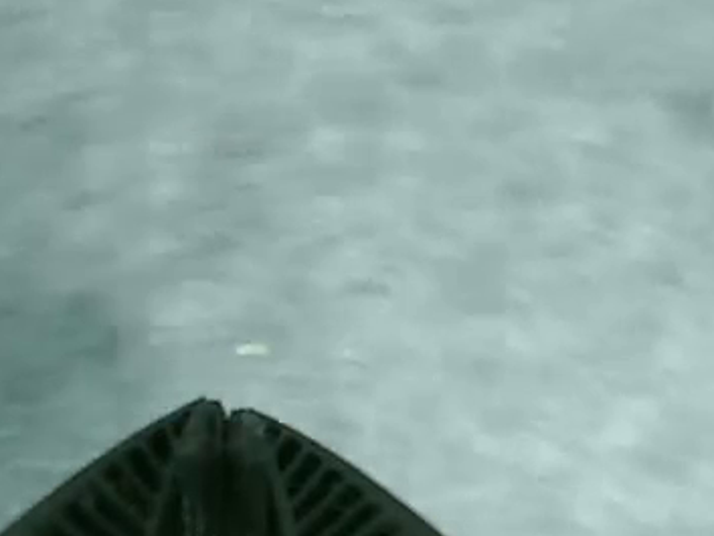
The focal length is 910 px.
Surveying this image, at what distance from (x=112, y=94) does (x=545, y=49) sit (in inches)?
2.74

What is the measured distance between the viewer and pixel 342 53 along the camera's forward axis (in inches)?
5.67

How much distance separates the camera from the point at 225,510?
4.57 inches

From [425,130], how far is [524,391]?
0.046 m

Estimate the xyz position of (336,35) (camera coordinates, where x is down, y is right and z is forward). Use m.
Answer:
(-0.037, -0.003, 0.144)

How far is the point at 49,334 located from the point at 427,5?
7.9 cm

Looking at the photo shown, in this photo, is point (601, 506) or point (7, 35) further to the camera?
point (601, 506)

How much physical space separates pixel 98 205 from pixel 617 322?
0.286 feet

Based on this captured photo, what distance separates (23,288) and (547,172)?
0.282 ft

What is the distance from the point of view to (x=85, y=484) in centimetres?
10.2

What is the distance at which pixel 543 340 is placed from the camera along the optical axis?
15.3 centimetres

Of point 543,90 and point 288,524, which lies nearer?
point 288,524

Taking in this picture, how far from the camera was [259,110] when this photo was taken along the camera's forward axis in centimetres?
14.2

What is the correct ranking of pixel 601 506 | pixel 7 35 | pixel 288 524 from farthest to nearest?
pixel 601 506 > pixel 7 35 > pixel 288 524

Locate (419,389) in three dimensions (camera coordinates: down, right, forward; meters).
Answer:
(0.020, 0.010, 0.150)

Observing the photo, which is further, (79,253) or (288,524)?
(79,253)

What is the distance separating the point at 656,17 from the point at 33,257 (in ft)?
0.353

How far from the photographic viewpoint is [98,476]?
103 millimetres

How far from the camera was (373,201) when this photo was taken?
14.7 centimetres

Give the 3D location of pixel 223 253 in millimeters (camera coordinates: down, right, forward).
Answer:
(-2, -21, 143)

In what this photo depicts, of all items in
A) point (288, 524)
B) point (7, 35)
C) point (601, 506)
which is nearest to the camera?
point (288, 524)

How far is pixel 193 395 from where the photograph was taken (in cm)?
14.4

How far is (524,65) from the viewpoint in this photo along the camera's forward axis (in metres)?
0.150
